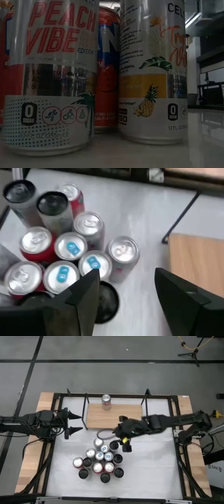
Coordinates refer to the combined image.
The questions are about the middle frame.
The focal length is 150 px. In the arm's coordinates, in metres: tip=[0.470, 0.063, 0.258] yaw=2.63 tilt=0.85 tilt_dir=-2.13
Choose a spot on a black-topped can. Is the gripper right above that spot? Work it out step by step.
Black-topped can: at (104, 301)
Going straight down, the gripper lands at: (115, 303)
Offset right in the picture ≈ -0.015 m
Offset up in the picture ≈ 0.003 m
Picture right, in the arm's axes = (cos(yaw), sin(yaw)) = (cos(2.63), sin(2.63)) = (-0.872, 0.490)
Picture up, in the arm's axes = (-sin(yaw), cos(yaw)) = (-0.490, -0.872)
Move = offset right × picture right + offset up × picture up = -0.015 × (-0.872, 0.490) + 0.003 × (-0.490, -0.872) = (0.012, -0.010) m
Goal = tip + move = (0.470, 0.063) + (0.012, -0.010) = (0.482, 0.053) m
Length of the move = √(0.012² + (-0.010)²) = 0.016 m
Lined up (within 0.02 m)? 0.016 < 0.02, so yes
